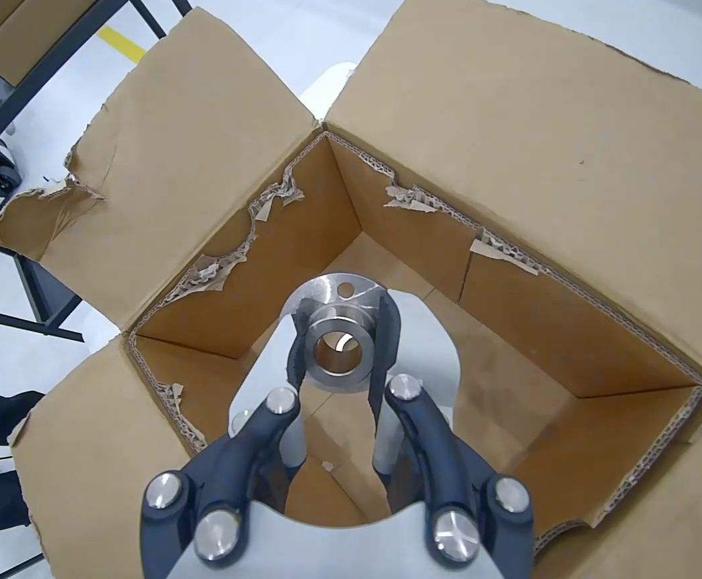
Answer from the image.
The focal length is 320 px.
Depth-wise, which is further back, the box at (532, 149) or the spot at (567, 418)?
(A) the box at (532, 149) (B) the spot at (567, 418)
B
